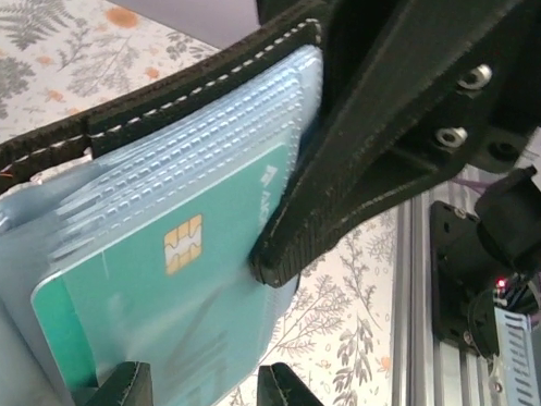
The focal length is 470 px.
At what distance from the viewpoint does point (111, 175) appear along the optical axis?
2.64 inches

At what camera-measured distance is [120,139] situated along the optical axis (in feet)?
0.222

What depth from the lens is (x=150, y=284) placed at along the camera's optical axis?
8.1cm

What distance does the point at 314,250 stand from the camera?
117 mm

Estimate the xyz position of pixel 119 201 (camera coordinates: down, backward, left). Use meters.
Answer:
(0.000, -0.068, 0.023)

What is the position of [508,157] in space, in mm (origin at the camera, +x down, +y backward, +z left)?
(-13, -150, -68)

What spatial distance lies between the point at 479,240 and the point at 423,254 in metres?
0.071

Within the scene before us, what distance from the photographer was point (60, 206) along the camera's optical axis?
6.2 centimetres

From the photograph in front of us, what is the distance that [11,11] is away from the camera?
56.9 centimetres

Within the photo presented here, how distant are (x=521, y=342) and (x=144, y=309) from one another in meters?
0.571

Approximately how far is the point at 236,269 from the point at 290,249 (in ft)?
0.041

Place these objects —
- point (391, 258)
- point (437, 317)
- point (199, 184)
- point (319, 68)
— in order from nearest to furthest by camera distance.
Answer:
1. point (199, 184)
2. point (319, 68)
3. point (437, 317)
4. point (391, 258)

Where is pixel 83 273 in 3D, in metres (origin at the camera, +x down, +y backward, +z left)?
(0.010, -0.065, 0.027)

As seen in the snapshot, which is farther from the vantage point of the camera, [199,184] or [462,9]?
[462,9]

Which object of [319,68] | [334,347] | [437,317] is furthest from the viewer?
[437,317]

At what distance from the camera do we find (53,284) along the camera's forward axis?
0.061 m

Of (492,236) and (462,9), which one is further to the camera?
(492,236)

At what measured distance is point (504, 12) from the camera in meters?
0.102

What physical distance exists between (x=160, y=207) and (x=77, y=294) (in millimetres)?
19

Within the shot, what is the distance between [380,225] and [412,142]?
0.462 meters

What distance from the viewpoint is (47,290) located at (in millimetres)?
61

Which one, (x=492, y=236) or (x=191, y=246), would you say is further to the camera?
(x=492, y=236)

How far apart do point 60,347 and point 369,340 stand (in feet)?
1.459
